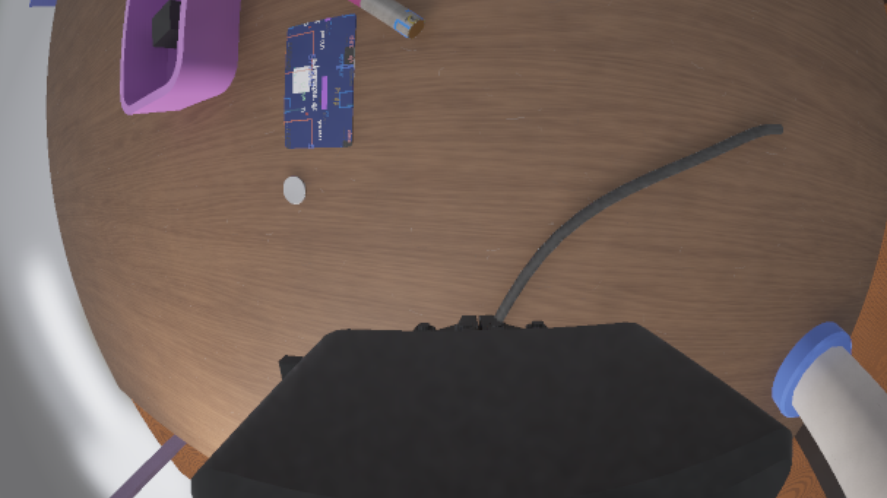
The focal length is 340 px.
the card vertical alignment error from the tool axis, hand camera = 5 inches up
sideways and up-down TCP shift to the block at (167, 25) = 9 inches to the left, then 8 inches up
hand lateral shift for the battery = 2 inches to the left
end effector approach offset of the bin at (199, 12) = 1 inch
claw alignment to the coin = 5 inches to the left, then 2 inches up
